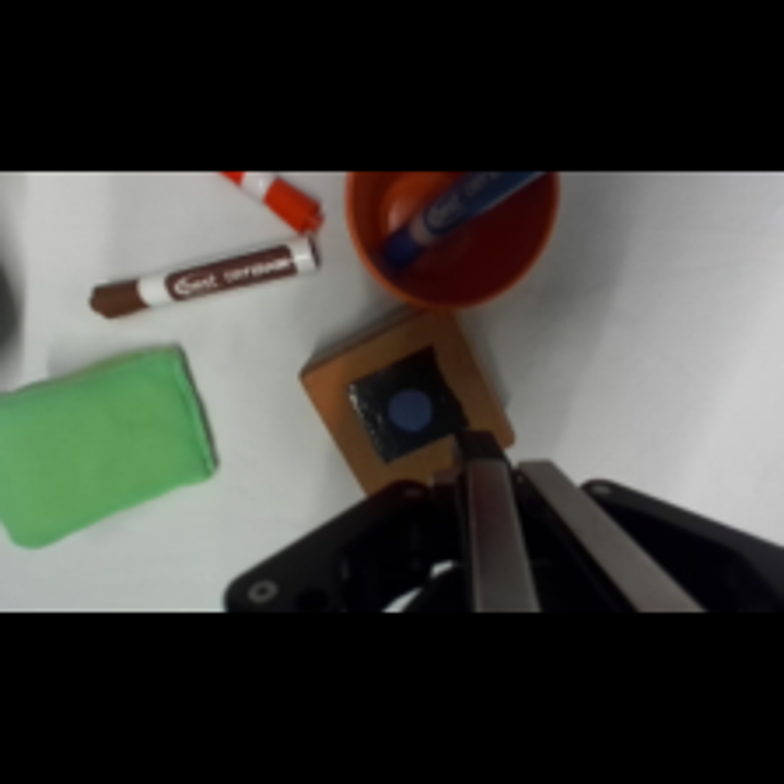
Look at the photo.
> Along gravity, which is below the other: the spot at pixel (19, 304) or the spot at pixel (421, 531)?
It's the spot at pixel (19, 304).
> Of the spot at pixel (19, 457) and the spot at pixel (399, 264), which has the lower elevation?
It's the spot at pixel (399, 264).
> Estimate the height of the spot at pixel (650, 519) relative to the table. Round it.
It's 17cm up.
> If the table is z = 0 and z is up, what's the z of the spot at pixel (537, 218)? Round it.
Its height is 7cm.
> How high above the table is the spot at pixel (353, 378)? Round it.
It's 4cm up.
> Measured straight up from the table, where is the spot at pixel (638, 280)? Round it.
Its height is 0cm.
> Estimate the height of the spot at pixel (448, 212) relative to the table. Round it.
It's 6cm up.
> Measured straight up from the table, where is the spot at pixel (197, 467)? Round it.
Its height is 2cm.
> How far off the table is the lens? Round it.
The camera is at 26cm.
